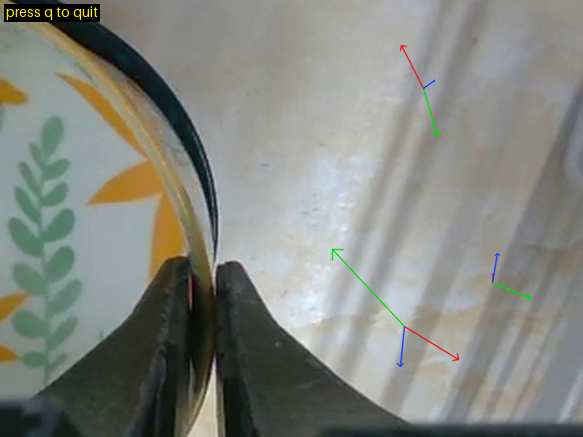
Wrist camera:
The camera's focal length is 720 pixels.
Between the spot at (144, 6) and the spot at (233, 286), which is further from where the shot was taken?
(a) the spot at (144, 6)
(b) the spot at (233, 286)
(a)
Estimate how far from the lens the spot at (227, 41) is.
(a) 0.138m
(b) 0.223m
(b)
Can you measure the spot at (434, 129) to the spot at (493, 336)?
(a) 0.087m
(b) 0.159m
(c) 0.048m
(a)
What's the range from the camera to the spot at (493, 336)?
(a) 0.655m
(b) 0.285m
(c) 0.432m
(b)
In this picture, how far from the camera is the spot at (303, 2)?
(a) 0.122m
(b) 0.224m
(b)
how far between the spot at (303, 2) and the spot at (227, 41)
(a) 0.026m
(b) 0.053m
(a)
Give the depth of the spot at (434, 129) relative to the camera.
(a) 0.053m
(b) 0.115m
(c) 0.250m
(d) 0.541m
(c)
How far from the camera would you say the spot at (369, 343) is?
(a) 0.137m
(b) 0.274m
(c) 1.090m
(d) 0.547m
(b)
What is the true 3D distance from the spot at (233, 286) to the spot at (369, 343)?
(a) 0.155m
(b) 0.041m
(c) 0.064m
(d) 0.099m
(a)
